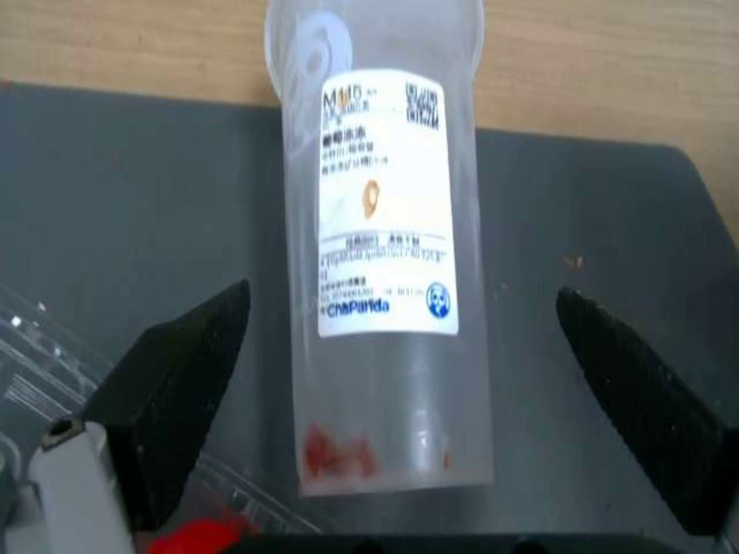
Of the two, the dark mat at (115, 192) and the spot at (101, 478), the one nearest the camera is the spot at (101, 478).
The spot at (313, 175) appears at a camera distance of 0.110 m.
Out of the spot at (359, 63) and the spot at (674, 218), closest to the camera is the spot at (359, 63).
